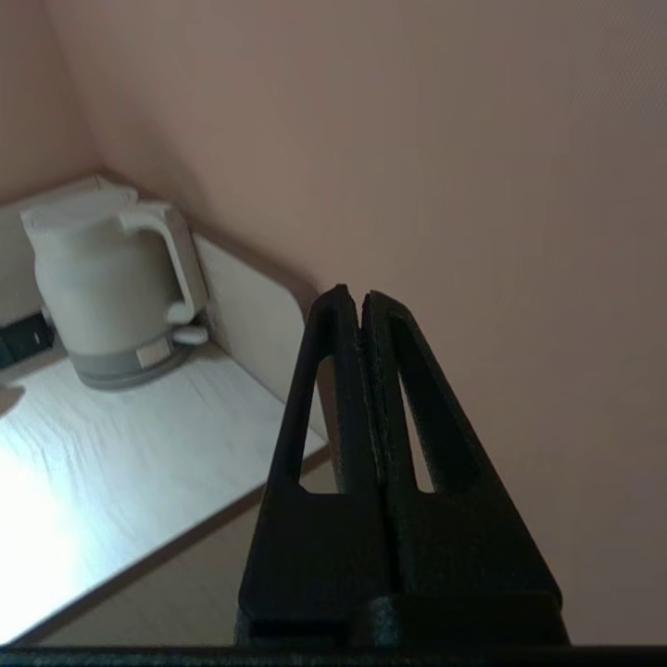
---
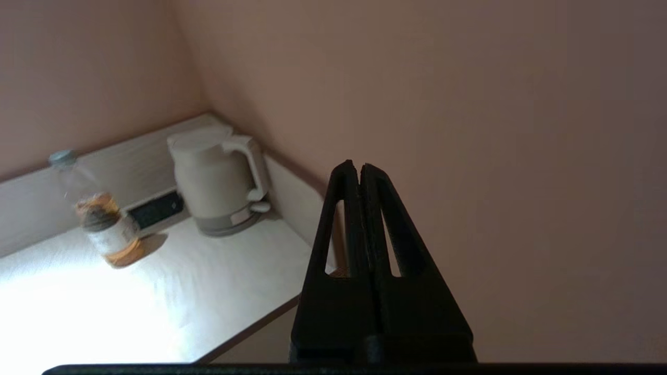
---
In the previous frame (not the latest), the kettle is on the left.
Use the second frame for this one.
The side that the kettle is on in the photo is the left.
